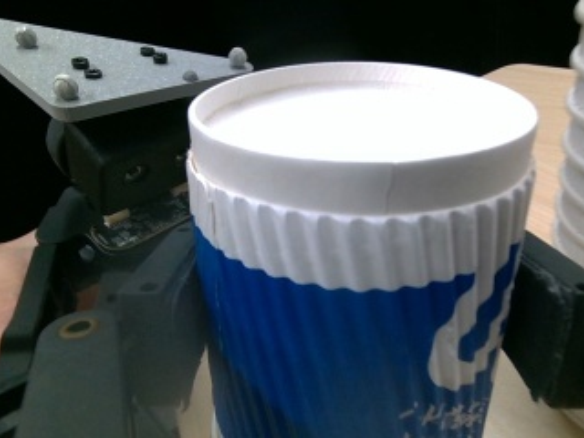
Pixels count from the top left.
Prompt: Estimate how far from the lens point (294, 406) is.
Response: About 2.6 inches.

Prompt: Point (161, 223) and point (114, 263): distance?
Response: About 0.8 inches, straight-line.

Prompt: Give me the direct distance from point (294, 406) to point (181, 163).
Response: The distance is about 3.9 inches.

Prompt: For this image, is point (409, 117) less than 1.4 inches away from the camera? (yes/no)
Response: no

